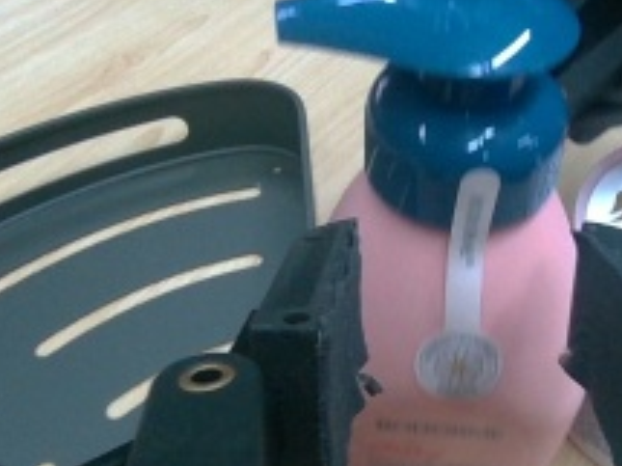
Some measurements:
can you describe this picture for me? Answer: a dark gripper is around a pink bottle with a blue pump top, next to a dark slotted tray on a light wood-look surface.
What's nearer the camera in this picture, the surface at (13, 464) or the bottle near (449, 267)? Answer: the bottle near (449, 267)
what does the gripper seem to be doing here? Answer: grasping a pump bottle
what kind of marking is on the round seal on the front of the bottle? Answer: it has a small gold-coloured design in the middle.
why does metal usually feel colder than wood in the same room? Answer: metal conducts heat away from your hand faster than wood does.
